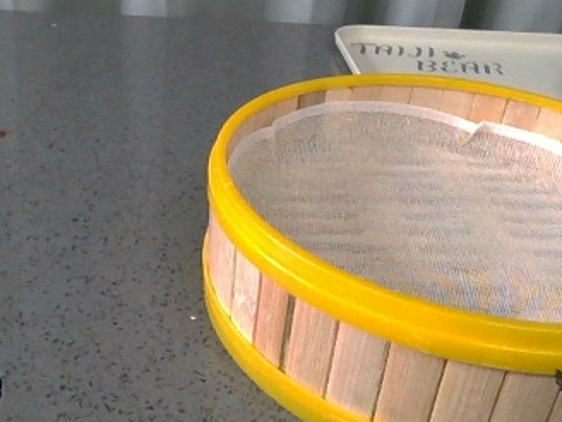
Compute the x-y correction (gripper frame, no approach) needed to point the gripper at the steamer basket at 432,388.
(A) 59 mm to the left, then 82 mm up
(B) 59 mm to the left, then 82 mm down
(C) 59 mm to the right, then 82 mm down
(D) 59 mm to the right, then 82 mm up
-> (C) 59 mm to the right, then 82 mm down
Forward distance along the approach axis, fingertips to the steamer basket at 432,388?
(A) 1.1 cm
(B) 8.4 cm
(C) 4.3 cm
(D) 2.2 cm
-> (B) 8.4 cm
